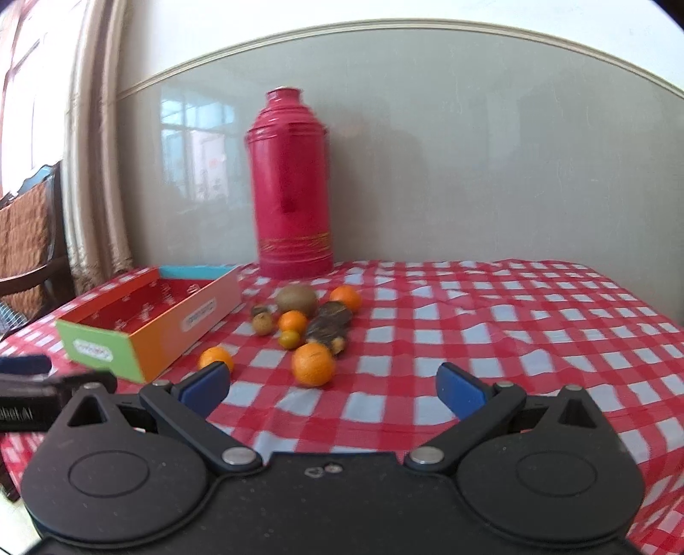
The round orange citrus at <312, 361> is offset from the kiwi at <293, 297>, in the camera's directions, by 3.3 centimeters right, 4.9 centimeters down and 14.3 centimeters back.
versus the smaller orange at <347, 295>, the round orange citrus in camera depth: closer
